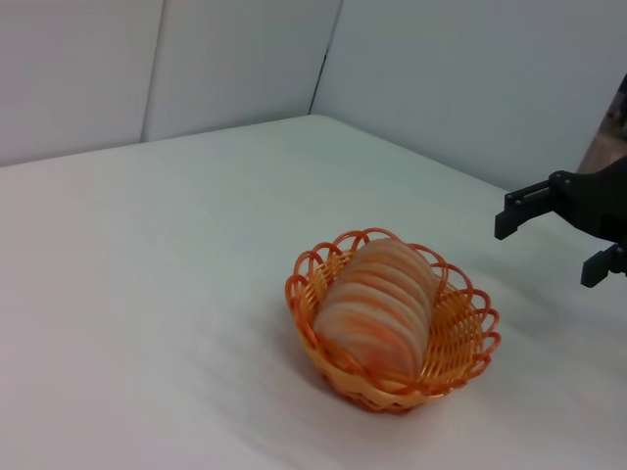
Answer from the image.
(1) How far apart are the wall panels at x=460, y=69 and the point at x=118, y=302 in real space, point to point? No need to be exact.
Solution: ~0.59 m
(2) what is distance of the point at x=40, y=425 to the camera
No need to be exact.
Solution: ~0.25 m
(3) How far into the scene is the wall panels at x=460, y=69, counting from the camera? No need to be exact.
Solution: ~0.78 m
